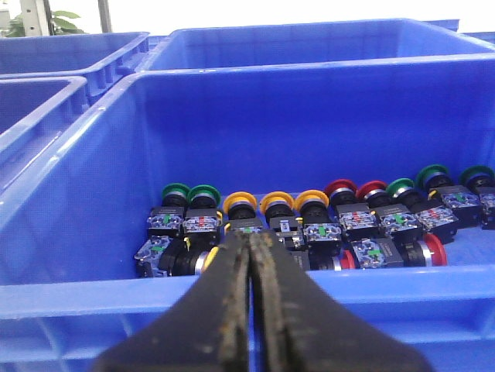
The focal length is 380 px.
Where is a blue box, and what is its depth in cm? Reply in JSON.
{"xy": [382, 39], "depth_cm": 67.5}
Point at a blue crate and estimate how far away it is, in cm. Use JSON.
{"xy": [295, 128], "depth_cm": 42.8}
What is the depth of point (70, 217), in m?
0.238
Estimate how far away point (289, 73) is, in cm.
39.9
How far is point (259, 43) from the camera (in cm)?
68.7
